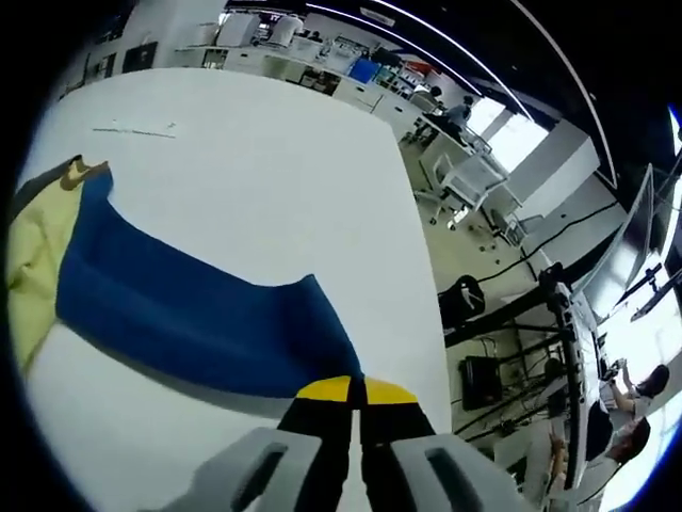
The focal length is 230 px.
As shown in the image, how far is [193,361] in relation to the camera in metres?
0.109

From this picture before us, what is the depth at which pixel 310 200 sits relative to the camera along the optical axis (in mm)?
274

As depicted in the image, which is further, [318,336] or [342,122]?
[342,122]

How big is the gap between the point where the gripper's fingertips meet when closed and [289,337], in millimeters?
61

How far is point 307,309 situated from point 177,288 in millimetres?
104

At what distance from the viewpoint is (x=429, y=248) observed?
5.924 ft

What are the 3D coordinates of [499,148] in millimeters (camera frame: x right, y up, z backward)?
(3197, 2712, -3581)

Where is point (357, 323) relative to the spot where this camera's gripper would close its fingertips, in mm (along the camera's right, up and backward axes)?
(-7, 7, -81)

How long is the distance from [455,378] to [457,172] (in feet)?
5.543

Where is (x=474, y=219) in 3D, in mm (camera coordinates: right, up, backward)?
(1789, 787, -2888)

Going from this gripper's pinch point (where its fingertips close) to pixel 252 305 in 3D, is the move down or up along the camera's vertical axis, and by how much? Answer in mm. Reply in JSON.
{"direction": "up", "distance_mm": 30}

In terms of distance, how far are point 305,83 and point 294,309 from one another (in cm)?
482.8

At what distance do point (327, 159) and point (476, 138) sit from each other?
4.186 metres

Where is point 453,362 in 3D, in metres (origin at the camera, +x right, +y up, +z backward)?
(0.634, -0.565, -1.237)

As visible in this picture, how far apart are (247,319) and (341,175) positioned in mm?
279

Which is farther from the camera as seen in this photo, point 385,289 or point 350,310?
point 385,289

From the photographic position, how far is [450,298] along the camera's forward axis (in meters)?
1.235

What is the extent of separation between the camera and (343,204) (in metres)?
0.300

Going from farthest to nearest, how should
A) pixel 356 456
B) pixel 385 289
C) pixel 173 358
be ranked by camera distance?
pixel 385 289, pixel 356 456, pixel 173 358

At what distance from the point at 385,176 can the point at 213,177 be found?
0.315 metres

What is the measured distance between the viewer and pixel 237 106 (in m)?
0.342

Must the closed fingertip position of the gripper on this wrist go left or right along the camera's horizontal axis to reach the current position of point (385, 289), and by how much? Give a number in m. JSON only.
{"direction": "right", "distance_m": 0.025}

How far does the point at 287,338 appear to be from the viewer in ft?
0.488

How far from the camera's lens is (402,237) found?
32.1 centimetres

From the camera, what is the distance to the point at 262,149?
0.289 metres

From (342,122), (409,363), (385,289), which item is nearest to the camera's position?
(409,363)

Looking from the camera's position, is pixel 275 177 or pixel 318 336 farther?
pixel 275 177
